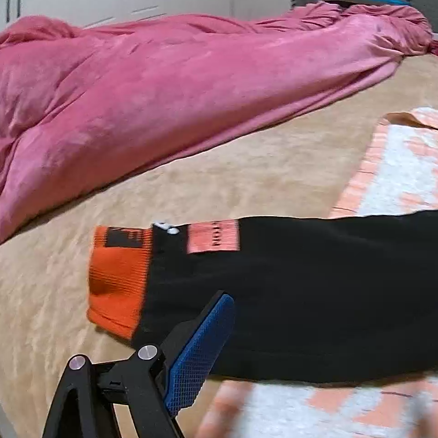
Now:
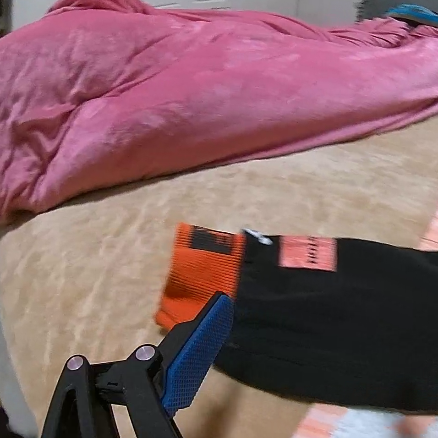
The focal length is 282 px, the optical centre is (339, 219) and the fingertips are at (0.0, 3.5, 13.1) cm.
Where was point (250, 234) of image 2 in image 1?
[158, 227]
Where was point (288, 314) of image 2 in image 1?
[194, 296]
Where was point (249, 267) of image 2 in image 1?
[160, 257]
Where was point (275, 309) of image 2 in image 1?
[182, 292]
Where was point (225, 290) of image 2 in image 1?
[139, 281]
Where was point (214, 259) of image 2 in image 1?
[127, 254]
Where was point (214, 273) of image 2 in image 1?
[128, 267]
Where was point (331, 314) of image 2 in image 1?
[234, 292]
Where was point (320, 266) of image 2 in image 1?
[225, 247]
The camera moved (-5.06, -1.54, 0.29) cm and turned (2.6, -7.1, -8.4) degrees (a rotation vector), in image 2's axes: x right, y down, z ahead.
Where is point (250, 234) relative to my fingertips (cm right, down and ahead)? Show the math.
Same point in image 1: (158, 227)
Lens distortion: too large to triangulate
Depth ≈ 19.7 cm
Right of the camera ≈ -6.4 cm
Down from the camera ≈ 1.1 cm
Offset = (right, down, depth) − fingertips = (-6.4, 1.1, 19.7) − (0.0, 3.5, 13.1) = (-6.4, -2.4, 6.6) cm
Would closing now pinch that exact spot? no
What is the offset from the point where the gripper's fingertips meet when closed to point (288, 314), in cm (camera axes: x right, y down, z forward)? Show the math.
Same point in image 1: (194, 296)
Lens distortion: too large to triangulate
Depth ≈ 17.3 cm
Right of the camera ≈ -3.2 cm
Down from the camera ≈ 6.1 cm
Offset = (right, down, depth) − fingertips = (-3.2, 6.1, 17.3) − (0.0, 3.5, 13.1) = (-3.2, 2.6, 4.2) cm
Would closing now pinch that exact spot? no
